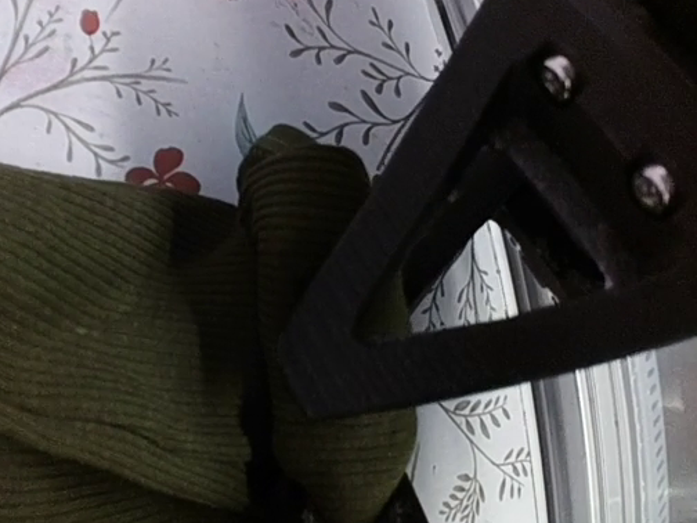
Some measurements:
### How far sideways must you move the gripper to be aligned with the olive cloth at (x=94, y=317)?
Left: 4.6 centimetres

